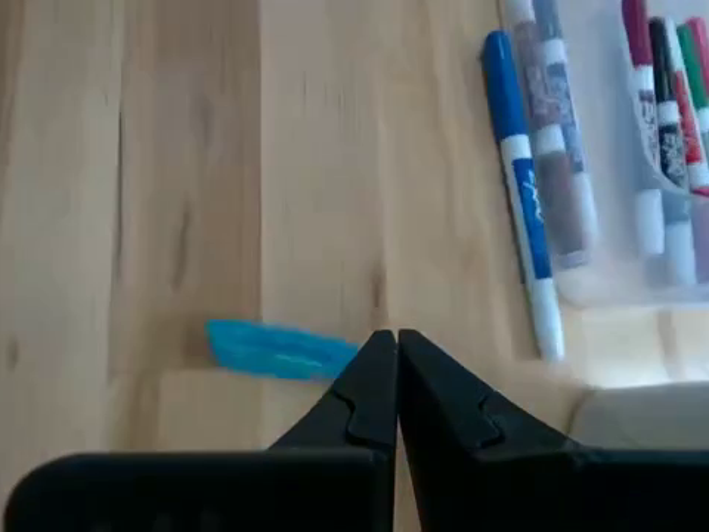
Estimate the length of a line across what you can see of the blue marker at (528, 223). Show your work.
Actual span ≈ 13.7 cm
Edges: (492, 33), (554, 361)
Span in the image = √((554 − 492)² + (361 − 33)²) = 334 px
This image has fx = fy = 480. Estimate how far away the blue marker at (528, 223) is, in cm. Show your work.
Distance = focal length × actual span ÷ span in the image = 480 × 13.7 ÷ 334 = 19.7 cm
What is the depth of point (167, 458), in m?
0.035
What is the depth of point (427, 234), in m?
0.178
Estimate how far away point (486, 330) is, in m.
0.179
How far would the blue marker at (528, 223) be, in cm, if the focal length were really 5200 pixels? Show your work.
Distance = focal length × actual span ÷ span in the image = 5200 × 13.7 ÷ 334 = 213.3 cm
